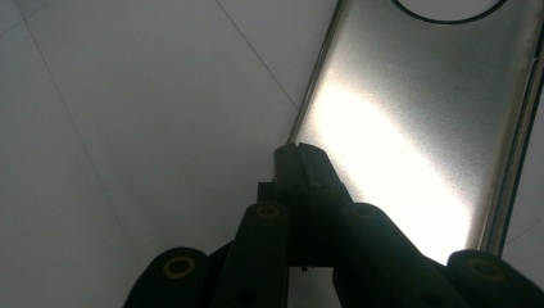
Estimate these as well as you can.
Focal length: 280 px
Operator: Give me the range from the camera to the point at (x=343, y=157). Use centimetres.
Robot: Around 11.3 cm.
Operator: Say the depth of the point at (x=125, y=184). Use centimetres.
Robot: About 12.5 cm.
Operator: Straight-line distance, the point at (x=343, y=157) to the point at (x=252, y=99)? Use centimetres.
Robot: About 4.7 cm.
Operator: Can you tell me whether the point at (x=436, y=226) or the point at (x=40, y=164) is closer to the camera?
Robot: The point at (x=436, y=226) is nearer.
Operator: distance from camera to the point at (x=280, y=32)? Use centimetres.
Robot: Estimated at 12.9 cm.
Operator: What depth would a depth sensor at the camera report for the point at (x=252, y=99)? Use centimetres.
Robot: About 12.4 cm from the camera.
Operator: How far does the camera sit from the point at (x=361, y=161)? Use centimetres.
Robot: Roughly 11.2 cm from the viewpoint.
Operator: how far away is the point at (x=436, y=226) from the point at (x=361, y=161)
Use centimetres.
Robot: It comes to 3.6 cm.
